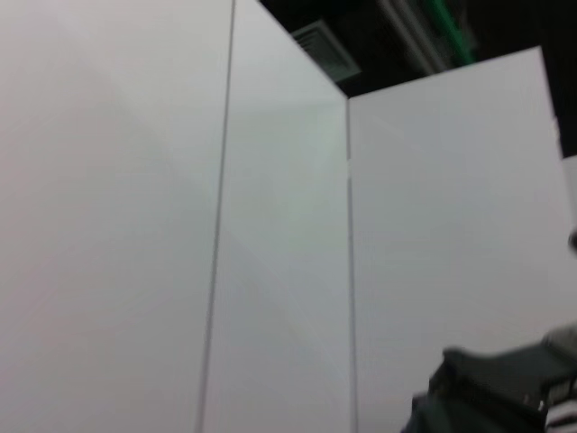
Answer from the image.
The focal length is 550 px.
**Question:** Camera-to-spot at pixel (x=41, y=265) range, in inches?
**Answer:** About 19.9 inches.

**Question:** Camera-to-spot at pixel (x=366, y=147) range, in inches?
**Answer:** About 41.2 inches.

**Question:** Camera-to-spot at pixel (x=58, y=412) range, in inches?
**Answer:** About 19.2 inches.

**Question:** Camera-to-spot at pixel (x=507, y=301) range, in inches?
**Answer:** About 33.2 inches.

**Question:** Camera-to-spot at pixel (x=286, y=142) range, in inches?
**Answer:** About 33.8 inches.

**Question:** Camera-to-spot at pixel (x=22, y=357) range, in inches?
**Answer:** About 18.8 inches.

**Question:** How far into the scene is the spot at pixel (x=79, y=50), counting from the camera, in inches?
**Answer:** About 22.6 inches.

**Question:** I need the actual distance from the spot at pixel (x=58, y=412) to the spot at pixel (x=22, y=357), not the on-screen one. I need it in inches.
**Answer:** About 2.3 inches.

